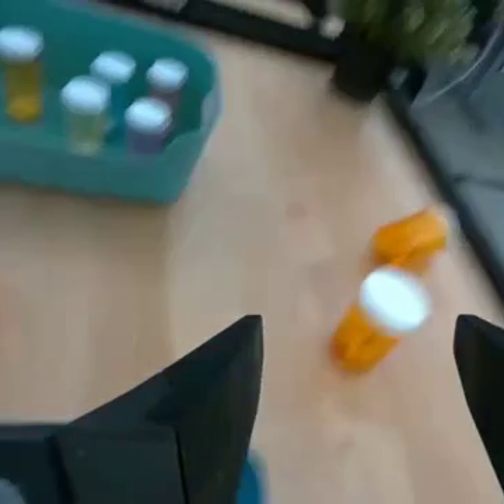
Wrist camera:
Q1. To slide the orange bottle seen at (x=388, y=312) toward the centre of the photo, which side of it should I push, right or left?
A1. Right.

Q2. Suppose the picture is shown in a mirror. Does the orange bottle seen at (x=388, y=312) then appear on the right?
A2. No.

